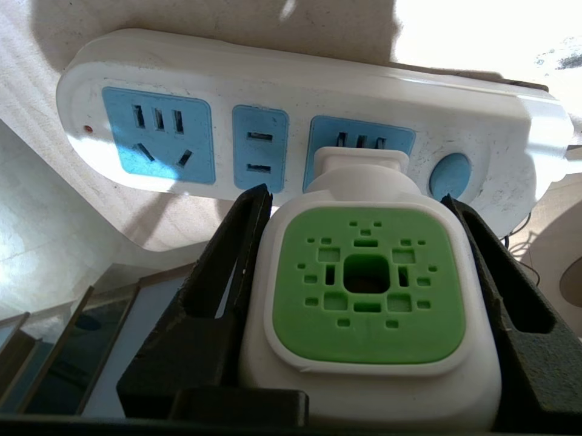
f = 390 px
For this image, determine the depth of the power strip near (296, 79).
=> 13.2 centimeters
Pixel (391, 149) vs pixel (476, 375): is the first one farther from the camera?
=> yes
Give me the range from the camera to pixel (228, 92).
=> 13.4 centimeters
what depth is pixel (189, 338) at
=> 7.7 centimeters
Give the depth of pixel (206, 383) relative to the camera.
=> 6.8 centimeters
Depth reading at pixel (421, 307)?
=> 7.6 centimeters
